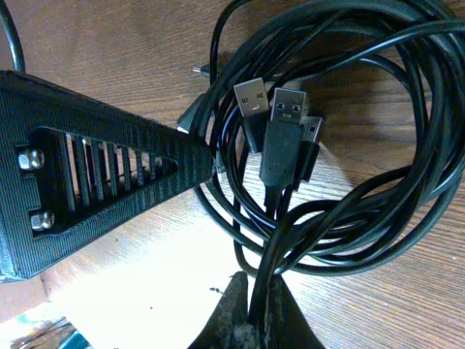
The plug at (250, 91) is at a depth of 4.7 inches.
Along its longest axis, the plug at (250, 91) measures 1.1 inches.
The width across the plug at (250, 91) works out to 0.4 inches.
